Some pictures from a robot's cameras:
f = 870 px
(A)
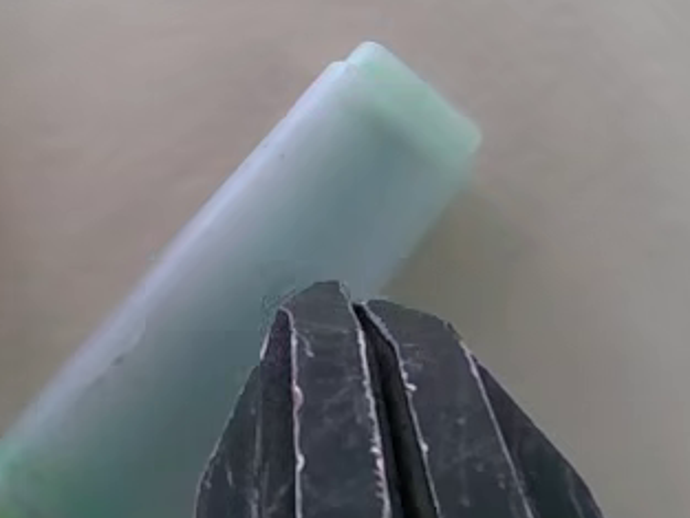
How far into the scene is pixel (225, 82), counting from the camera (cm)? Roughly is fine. 13
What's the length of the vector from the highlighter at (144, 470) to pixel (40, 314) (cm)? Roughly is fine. 3
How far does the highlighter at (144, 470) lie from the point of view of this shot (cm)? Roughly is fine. 10
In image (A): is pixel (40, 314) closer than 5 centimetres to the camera No.
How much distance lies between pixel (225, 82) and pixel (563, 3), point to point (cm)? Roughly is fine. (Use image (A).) 6
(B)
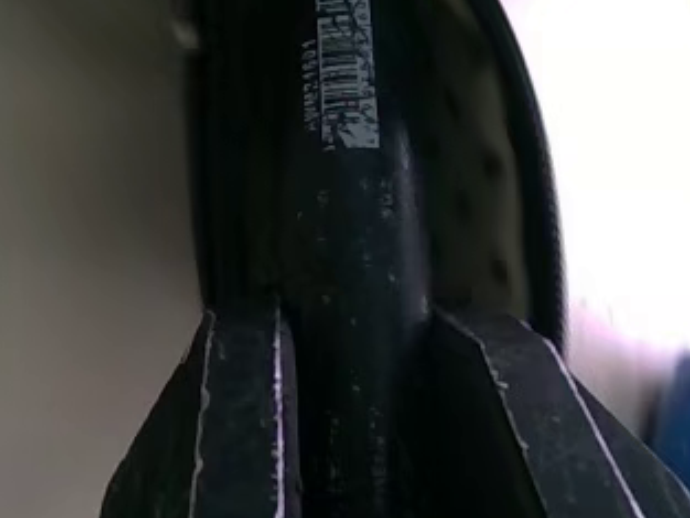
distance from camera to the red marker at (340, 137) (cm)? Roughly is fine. 10
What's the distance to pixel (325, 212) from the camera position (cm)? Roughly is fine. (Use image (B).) 10
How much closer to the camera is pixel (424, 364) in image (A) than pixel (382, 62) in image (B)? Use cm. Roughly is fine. 3
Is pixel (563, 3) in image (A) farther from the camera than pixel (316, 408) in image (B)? Yes.
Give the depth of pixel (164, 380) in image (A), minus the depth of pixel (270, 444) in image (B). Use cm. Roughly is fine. 4
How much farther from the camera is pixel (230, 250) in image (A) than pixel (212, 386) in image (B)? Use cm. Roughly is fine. 3
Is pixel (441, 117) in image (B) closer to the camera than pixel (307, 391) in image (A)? No.
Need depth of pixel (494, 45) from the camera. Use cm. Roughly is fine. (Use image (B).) 11
